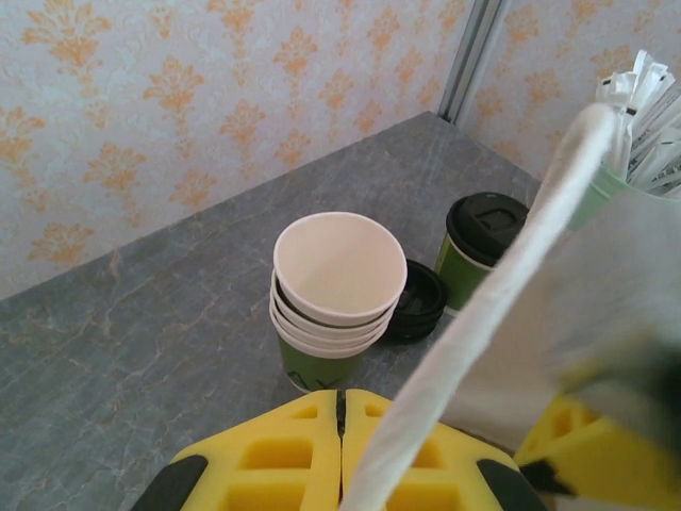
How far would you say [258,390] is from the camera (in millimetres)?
374

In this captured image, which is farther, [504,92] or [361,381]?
[504,92]

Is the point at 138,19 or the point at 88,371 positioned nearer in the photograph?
the point at 138,19

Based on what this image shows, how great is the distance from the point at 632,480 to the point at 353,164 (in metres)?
0.51

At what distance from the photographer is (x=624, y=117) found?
0.36 meters

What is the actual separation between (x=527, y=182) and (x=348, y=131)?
0.28 metres

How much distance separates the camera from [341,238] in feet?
0.96

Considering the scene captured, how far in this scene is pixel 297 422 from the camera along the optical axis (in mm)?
75

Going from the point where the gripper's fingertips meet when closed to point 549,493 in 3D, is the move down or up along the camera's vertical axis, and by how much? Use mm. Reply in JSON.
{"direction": "down", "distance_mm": 56}

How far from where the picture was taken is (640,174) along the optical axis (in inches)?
14.69

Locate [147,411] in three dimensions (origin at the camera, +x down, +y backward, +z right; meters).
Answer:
(0.131, -0.350, -0.158)

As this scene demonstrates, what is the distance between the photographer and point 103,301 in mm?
411

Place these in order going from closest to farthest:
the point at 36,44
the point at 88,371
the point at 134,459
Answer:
the point at 36,44
the point at 134,459
the point at 88,371

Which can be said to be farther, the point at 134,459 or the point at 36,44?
the point at 134,459

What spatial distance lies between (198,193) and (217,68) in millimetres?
144

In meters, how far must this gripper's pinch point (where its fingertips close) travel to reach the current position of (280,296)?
0.18

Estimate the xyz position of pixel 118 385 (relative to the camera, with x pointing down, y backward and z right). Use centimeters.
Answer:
(11.2, -36.1, -18.8)

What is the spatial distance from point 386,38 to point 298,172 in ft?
0.68

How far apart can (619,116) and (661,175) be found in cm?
6.5

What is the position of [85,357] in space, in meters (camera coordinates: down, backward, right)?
(0.091, -0.373, -0.225)

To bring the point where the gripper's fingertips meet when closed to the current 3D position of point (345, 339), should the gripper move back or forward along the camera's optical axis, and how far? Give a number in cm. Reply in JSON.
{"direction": "forward", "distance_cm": 18.5}

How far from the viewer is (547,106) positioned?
2.098ft

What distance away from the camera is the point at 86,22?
1.007 feet

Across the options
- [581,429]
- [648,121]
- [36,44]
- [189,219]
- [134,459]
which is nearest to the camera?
[581,429]

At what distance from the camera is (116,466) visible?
321mm

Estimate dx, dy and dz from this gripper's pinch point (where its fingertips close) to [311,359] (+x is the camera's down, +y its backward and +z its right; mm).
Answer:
(40, -211, -19)

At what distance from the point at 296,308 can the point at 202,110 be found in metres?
0.26
